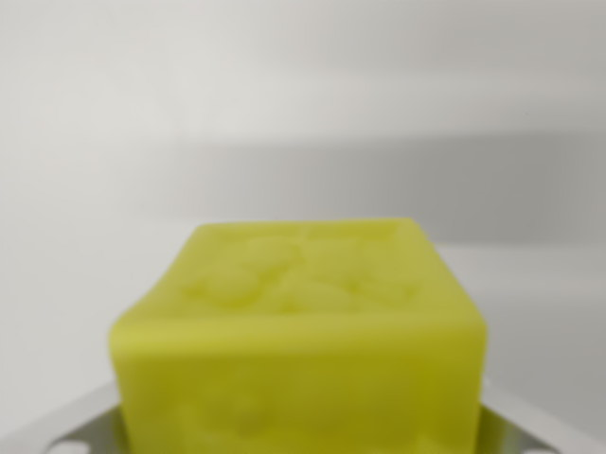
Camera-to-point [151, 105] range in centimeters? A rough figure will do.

Approx. 24cm

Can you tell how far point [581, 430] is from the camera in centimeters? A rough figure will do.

Approx. 29cm

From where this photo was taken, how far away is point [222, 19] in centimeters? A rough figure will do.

Approx. 22cm

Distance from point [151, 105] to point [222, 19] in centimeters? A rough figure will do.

Approx. 5cm

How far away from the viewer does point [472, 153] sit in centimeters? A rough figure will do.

Approx. 24cm

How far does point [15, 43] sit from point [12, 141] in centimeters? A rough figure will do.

Approx. 5cm

